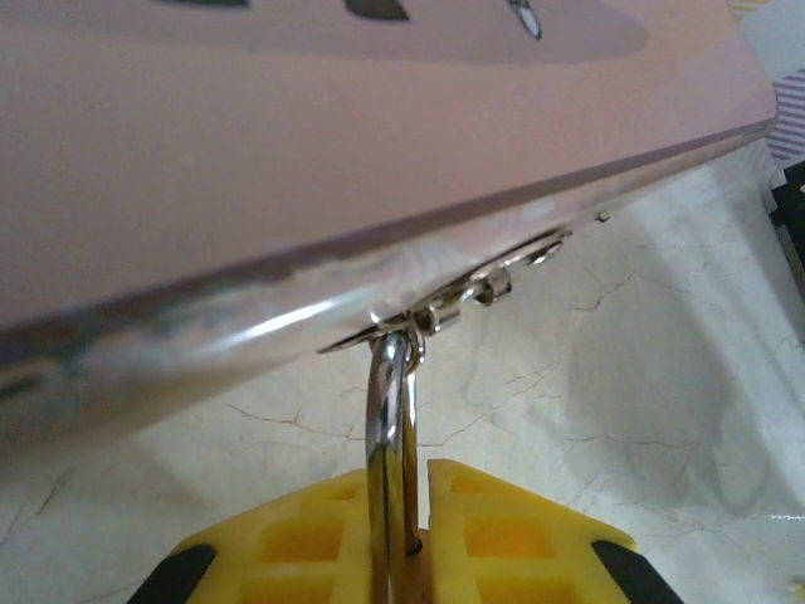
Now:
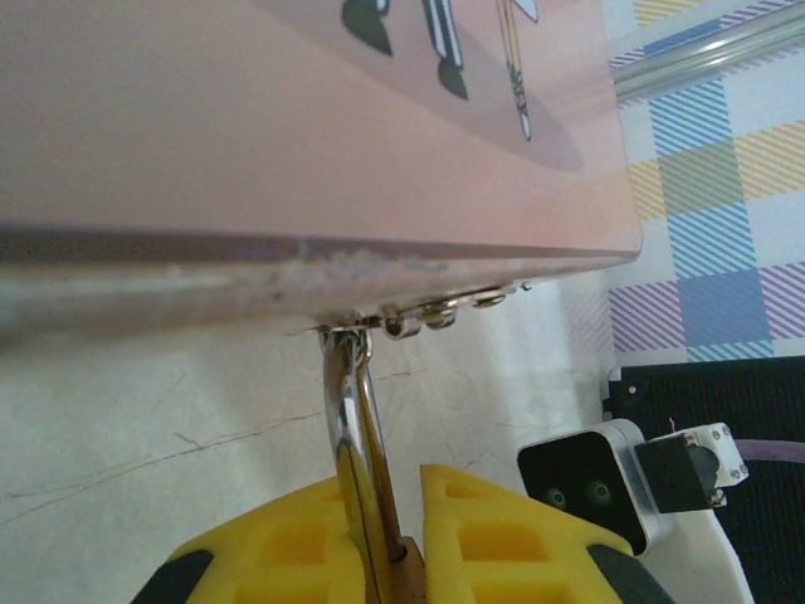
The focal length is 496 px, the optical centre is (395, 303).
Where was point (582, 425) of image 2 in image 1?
[749, 242]
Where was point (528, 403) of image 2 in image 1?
[671, 225]
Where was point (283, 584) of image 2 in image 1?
on the gripper
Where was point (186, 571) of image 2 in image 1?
on the gripper
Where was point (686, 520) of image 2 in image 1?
out of view
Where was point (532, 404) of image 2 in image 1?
[676, 225]
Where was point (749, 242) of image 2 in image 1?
out of view
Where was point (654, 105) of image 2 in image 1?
out of view
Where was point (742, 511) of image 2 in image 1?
out of view
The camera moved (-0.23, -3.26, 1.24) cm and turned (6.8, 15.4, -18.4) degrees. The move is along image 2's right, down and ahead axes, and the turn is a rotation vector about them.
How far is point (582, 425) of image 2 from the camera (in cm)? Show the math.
Match in image 1: (749, 242)
Lens distortion: small
With the camera's turn undone = (749, 242) rotated by (-6.8, -15.4, 18.4) degrees = (572, 385)
Disparity in y = 385 − 425 = -40 px
Pixels from centre = 385 − 303 = 82 px
Depth = (focal length × move down − pixels from centre × move ahead) / disparity = (496 × (-3.26) − 82 × 1.24) / (-40) = (-1616.96 − 101.68) / (-40) = -1718.64 / (-40) = 43.0 cm
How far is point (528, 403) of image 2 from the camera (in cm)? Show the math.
Match in image 1: (671, 225)
Lens distortion: small
With the camera's turn undone = (671, 225) rotated by (-6.8, -15.4, 18.4) degrees = (517, 350)
Disparity in y = 350 − 403 = -53 px
Pixels from centre = 350 − 303 = 47 px
Depth = (focal length × move down − pixels from centre × move ahead) / disparity = (496 × (-3.26) − 47 × 1.24) / (-53) = (-1616.96 − 58.28) / (-53) = -1675.24 / (-53) = 31.6 cm
